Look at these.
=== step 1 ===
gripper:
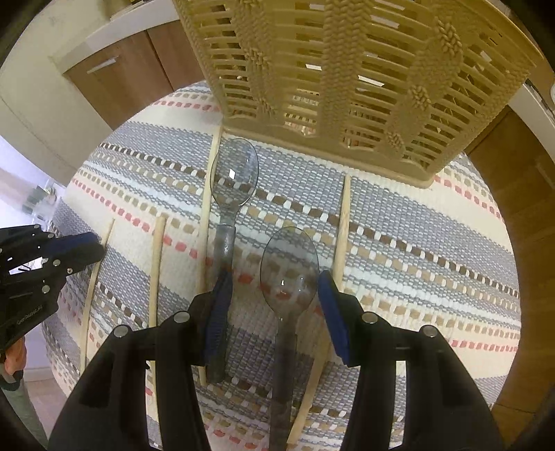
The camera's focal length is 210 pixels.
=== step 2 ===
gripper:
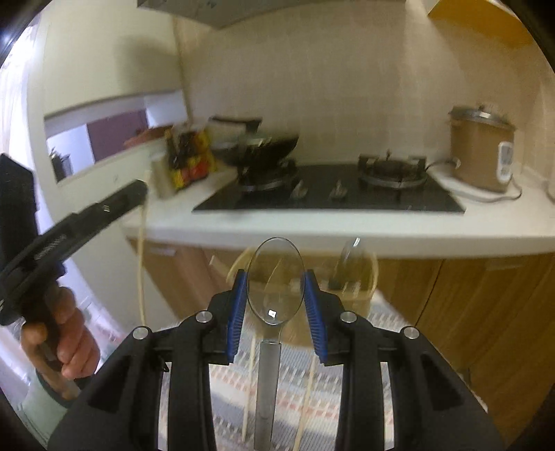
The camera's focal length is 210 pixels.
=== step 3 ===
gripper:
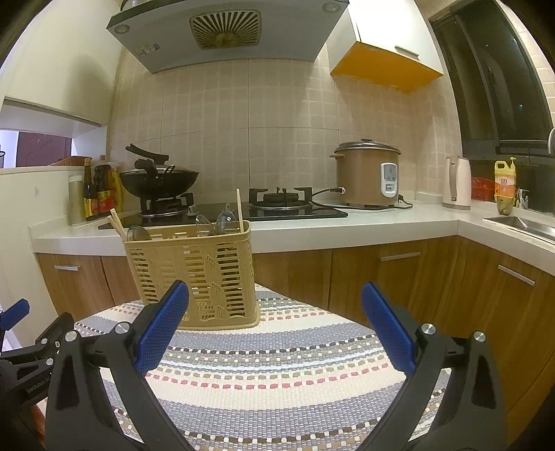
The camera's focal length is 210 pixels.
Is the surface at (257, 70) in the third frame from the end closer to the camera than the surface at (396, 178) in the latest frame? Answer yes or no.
Yes.
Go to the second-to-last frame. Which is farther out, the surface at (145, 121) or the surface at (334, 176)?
The surface at (145, 121).
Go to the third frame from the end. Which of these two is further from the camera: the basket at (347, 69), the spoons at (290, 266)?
The spoons.
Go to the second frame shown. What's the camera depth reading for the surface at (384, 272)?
39.1 centimeters.
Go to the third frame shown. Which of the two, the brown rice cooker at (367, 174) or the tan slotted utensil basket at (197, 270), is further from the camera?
The brown rice cooker.
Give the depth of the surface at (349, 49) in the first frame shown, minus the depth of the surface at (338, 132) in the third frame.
-89.7 centimeters.
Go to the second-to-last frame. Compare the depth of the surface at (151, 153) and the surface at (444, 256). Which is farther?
The surface at (151, 153).
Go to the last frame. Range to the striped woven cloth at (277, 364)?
21.1 centimeters.
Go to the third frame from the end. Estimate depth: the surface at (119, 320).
11.9 centimeters.
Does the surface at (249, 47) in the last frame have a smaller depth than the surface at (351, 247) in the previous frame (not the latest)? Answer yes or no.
No.
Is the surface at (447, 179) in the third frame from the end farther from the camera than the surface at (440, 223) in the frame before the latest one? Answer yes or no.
No.
